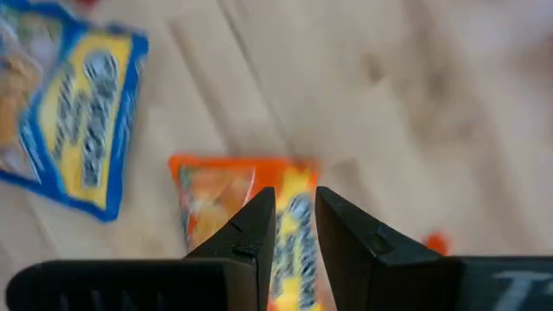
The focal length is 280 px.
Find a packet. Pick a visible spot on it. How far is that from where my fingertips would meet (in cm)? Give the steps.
Where the fingertips would meet: pixel (302, 202), depth ~ 10.9 cm
Packet: pixel (72, 61), depth ~ 18.4 cm
Ahead = object depth - fingertip depth = 18.4 - 10.9 = 7.5 cm
Right of the fingertips ~ -14.4 cm
Down from the fingertips ~ -7.9 cm
Distance = sqrt(ahead**2 + right**2 + down**2) = sqrt(7.5**2 + (-14.4)**2 + (-7.9)**2) = 18.1 cm
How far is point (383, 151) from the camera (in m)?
0.217
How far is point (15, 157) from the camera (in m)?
0.205
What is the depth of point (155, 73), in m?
0.220
